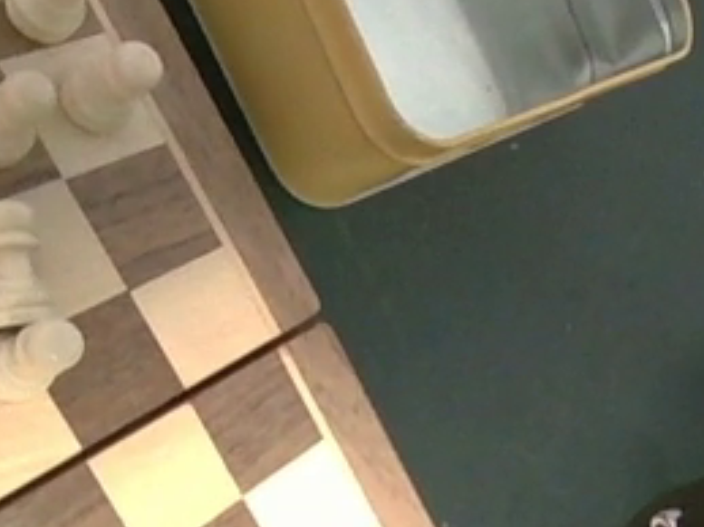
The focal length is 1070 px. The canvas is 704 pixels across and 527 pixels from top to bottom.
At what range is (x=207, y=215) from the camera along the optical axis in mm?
294

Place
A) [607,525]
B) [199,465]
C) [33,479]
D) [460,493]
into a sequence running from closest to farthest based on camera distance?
[33,479] < [199,465] < [460,493] < [607,525]

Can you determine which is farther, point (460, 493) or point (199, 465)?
point (460, 493)

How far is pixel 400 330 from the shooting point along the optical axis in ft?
1.174

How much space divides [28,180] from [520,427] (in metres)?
0.192

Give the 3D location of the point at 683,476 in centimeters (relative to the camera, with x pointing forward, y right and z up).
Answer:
(43.5, 14.1, -9.0)

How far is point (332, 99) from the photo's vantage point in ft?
1.027

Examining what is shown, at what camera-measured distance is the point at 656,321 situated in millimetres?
450

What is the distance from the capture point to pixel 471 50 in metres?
0.420

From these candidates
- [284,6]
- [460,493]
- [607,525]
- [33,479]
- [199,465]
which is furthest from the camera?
[607,525]

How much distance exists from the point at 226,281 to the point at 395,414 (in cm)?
8.4

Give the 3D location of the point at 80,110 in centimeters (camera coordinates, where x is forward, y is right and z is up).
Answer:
(27.4, -6.3, 3.5)

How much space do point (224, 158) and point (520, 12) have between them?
0.189 metres

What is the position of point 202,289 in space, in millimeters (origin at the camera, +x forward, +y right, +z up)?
(286, -37, -7)

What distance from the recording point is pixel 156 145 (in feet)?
0.953

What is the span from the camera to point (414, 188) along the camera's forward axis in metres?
0.380

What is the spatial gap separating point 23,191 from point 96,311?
0.031 meters

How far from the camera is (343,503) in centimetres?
29.4

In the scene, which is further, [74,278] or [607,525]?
[607,525]

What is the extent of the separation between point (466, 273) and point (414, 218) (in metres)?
0.028

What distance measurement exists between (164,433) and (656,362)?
24.7cm

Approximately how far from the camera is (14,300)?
0.240 metres
